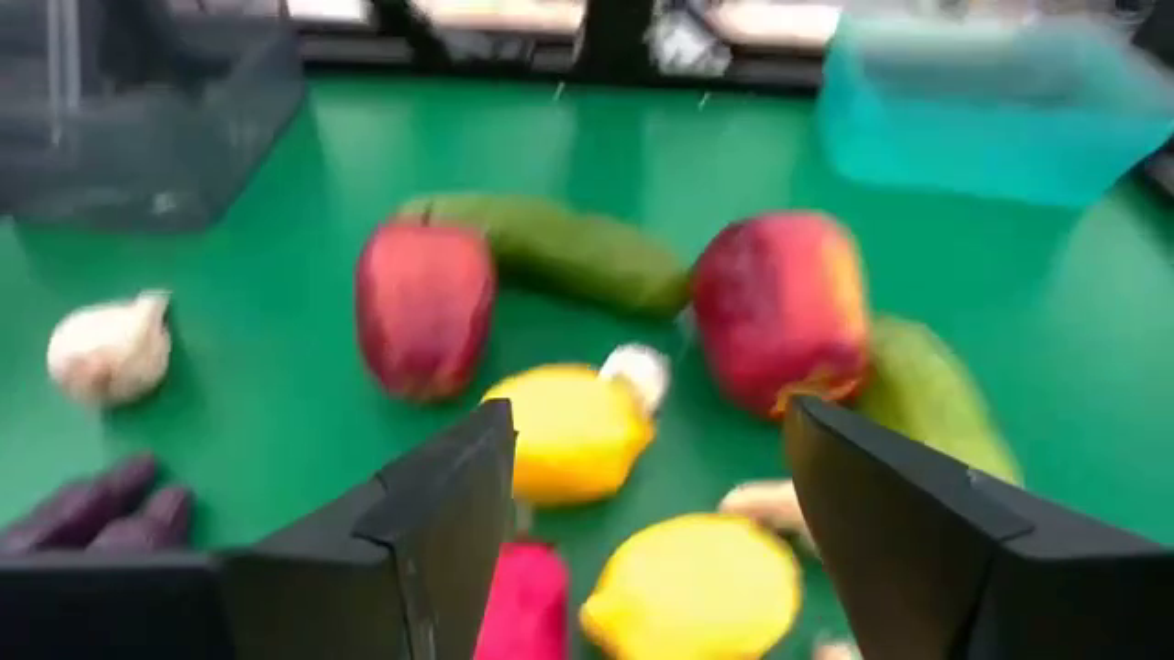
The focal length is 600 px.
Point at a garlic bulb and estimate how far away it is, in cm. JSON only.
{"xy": [110, 345], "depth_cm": 24.3}
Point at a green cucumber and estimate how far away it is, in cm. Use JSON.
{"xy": [558, 248], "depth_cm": 30.4}
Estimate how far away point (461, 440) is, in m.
0.089
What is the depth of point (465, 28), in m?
0.468
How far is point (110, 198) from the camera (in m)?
0.328
